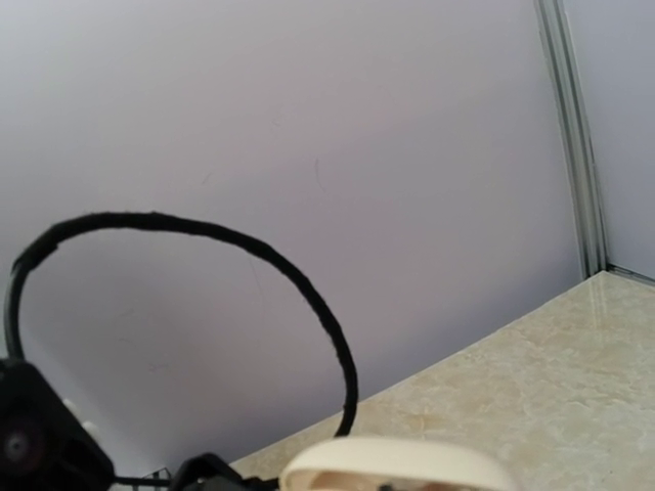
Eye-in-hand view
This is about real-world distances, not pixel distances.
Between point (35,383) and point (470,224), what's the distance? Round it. ~68 cm
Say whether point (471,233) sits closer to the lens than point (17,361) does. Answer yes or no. no
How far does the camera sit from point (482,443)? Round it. ~52 cm
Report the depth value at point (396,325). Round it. ~72 cm
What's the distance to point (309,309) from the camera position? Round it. ~68 cm
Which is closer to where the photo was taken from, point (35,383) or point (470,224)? point (35,383)
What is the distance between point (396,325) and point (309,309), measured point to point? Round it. ~13 cm
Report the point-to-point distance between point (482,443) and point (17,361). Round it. ~51 cm
